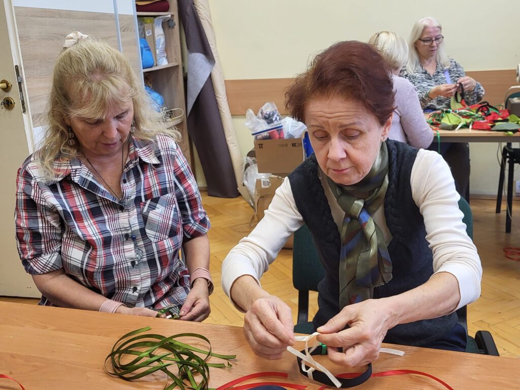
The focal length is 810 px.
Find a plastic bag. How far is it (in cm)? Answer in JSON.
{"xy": [160, 39], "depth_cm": 358.5}
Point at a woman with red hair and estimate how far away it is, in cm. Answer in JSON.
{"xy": [360, 223], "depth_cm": 141.5}
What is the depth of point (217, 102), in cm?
387.9
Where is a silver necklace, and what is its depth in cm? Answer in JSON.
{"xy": [101, 176], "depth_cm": 166.5}
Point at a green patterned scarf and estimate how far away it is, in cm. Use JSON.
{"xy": [363, 234], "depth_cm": 141.7}
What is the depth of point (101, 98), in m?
1.58
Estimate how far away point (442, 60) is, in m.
3.42
